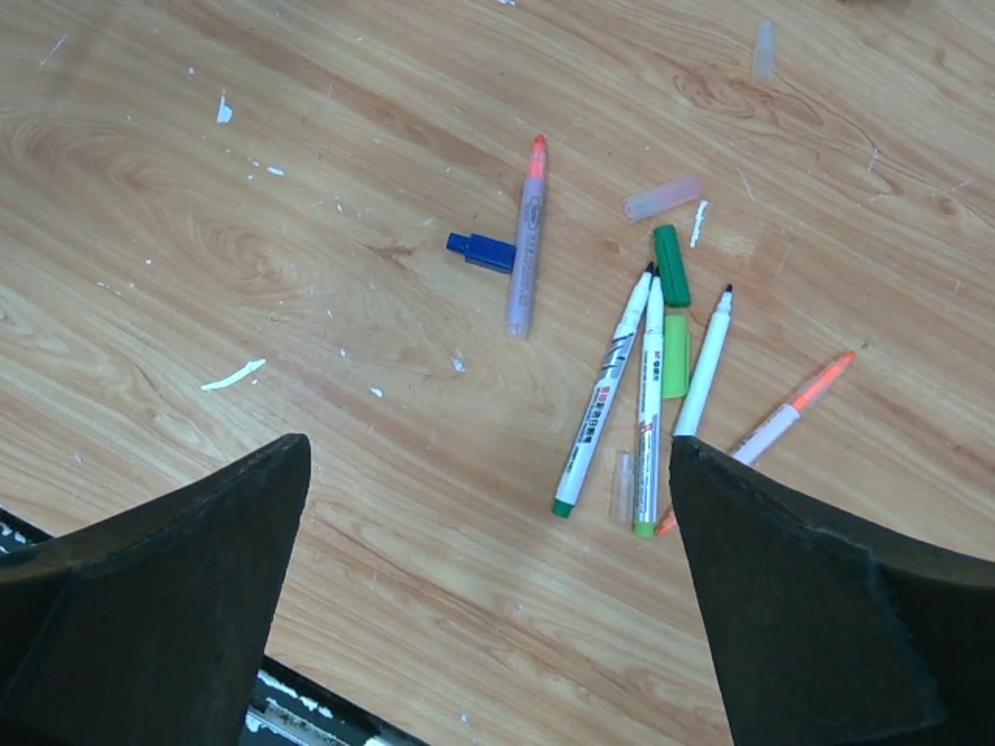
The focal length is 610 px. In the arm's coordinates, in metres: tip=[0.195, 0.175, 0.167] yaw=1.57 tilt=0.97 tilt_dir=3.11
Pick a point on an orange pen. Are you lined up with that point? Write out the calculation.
Orange pen: at (793, 409)
Where the gripper would land, going straight down: (466, 440)
Error right in the image: about 0.163 m
Error up in the image: about 0.015 m
Image right, in the arm's axes = (cos(yaw), sin(yaw)) = (cos(1.57), sin(1.57)) = (0.001, 1.000)
Image up, in the arm's axes = (-sin(yaw), cos(yaw)) = (-1.000, 0.001)
Move = error right * image right + error up * image up = 0.163 * (0.001, 1.000) + 0.015 * (-1.000, 0.001) = (-0.015, 0.163) m
New position = tip + move = (0.195, 0.175) + (-0.015, 0.163) = (0.180, 0.338) m
Distance to move = sqrt((-0.015)^2 + 0.163^2) = 0.164 m
Lined up (within 0.02 m)? 0.164 >= 0.02, so no
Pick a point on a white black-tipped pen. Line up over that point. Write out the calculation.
White black-tipped pen: at (703, 359)
Where the gripper would land, going straight down: (466, 440)
Error right in the image: about 0.118 m
Error up in the image: about 0.040 m
Image right, in the arm's axes = (cos(yaw), sin(yaw)) = (cos(1.57), sin(1.57)) = (0.001, 1.000)
Image up, in the arm's axes = (-sin(yaw), cos(yaw)) = (-1.000, 0.001)
Move = error right * image right + error up * image up = 0.118 * (0.001, 1.000) + 0.040 * (-1.000, 0.001) = (-0.040, 0.118) m
New position = tip + move = (0.195, 0.175) + (-0.040, 0.118) = (0.155, 0.293) m
Distance to move = sqrt((-0.040)^2 + 0.118^2) = 0.125 m
Lined up before the move (within 0.02 m)? 0.125 >= 0.02, so no
